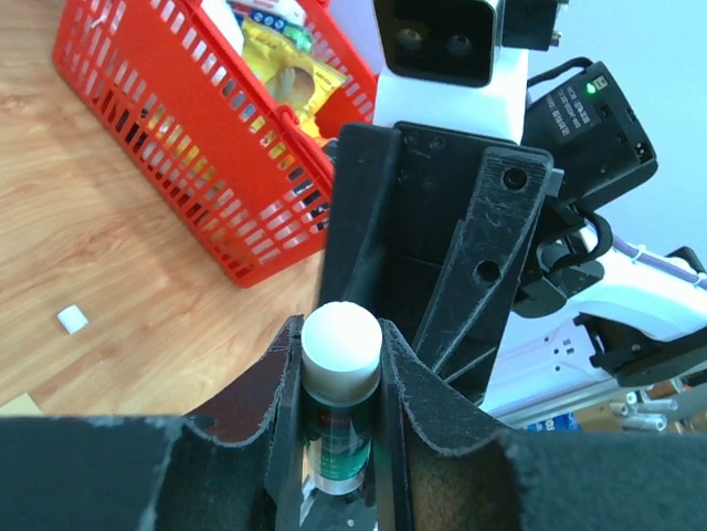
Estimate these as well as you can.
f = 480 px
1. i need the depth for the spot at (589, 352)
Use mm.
500 mm.
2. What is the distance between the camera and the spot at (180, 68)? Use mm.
507 mm.
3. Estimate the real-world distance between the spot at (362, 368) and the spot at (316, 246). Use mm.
456 mm.
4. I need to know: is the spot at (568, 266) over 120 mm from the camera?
Yes.
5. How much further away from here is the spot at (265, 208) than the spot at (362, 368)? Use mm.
453 mm.
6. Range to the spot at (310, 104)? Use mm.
624 mm.
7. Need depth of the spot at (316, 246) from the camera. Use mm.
550 mm.
